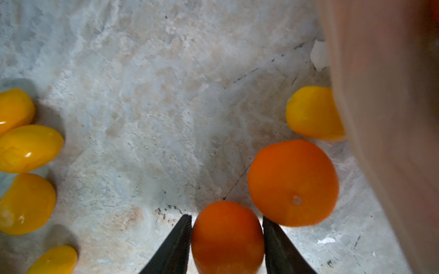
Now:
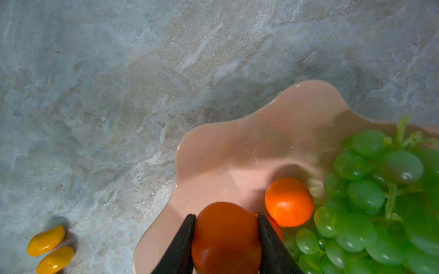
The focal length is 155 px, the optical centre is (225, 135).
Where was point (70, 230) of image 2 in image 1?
[43, 101]
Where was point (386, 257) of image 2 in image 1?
out of view
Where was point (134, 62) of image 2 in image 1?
out of view
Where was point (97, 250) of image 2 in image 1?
[104, 129]
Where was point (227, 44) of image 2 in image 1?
out of view
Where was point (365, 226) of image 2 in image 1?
out of view
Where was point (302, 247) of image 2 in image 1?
out of view
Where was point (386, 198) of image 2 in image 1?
out of view
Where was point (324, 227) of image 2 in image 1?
out of view
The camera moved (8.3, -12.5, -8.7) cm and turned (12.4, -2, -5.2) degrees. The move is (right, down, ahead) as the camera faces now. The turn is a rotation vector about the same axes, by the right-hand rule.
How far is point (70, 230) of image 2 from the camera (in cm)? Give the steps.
Same point in image 1: (43, 101)
Lens distortion: small, but non-square pixels can throw off triangulation
Estimated depth: about 20.0 cm
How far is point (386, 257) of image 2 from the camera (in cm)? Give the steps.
Same point in image 1: out of view, so can't triangulate
Estimated depth: about 9.8 cm
